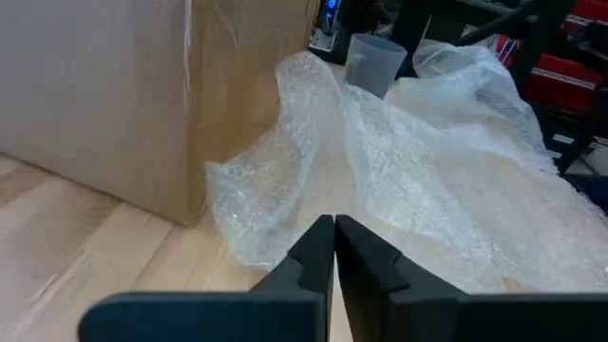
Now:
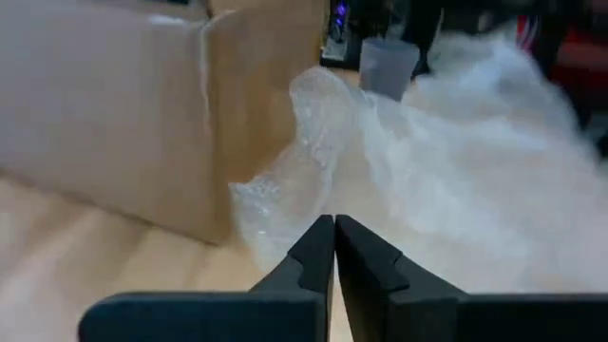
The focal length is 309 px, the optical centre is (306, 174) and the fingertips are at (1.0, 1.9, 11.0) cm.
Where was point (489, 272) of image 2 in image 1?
[459, 269]
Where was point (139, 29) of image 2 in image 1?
out of view
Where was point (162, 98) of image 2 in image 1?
[138, 67]
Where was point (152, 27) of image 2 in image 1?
out of view
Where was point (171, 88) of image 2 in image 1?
[149, 57]
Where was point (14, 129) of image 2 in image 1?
out of view
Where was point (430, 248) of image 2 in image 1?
[404, 243]
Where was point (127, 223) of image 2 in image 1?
[91, 198]
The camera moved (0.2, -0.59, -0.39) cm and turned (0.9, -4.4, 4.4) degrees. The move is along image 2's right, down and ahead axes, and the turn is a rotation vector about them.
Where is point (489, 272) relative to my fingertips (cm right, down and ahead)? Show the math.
Same point in image 1: (459, 269)
Lens distortion: small
With the camera's turn undone = (459, 269) rotated by (-0.9, 4.4, -4.4) degrees = (498, 265)
Shift in x = 498 - 489 = 9 px, too small to triangulate
Depth by eye: about 23.0 cm
Right of the camera: about 13.8 cm
Down from the camera: about 7.4 cm
From the fingertips = (right, down, depth) - fingertips = (13.8, 7.4, 23.0) - (1.0, 1.9, 11.0) = (12.8, 5.5, 12.0) cm
If I closed now, would that point be between the fingertips? no
